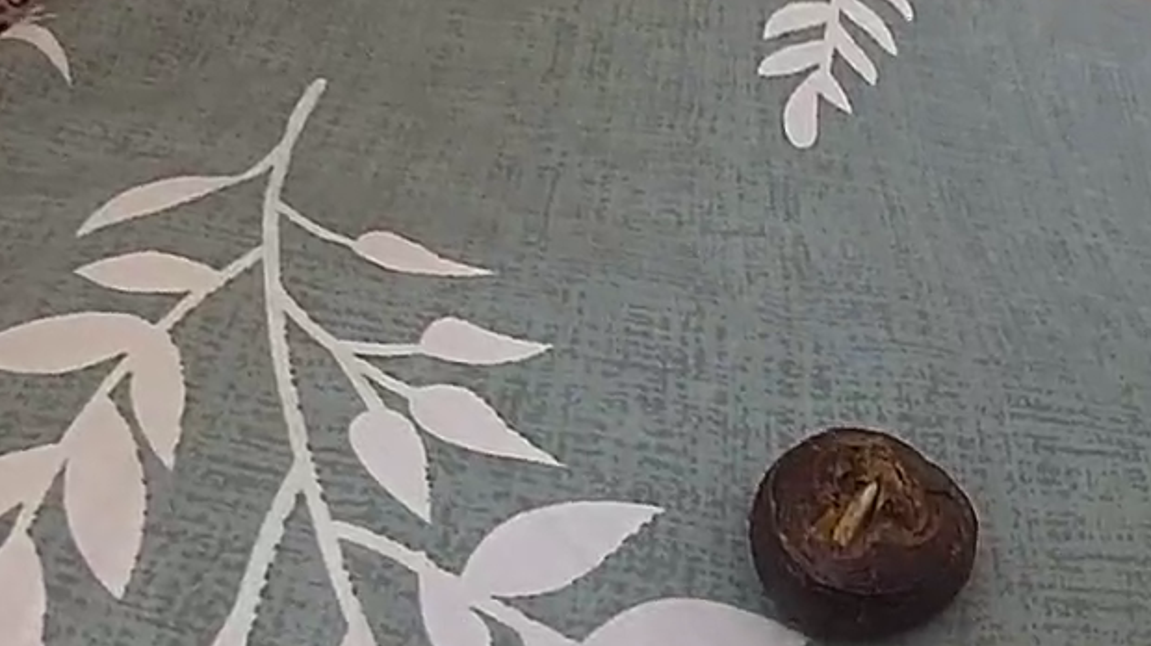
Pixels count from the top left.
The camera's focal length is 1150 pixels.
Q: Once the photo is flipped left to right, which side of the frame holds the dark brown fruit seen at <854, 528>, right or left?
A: left
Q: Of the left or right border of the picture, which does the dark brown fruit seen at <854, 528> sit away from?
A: left
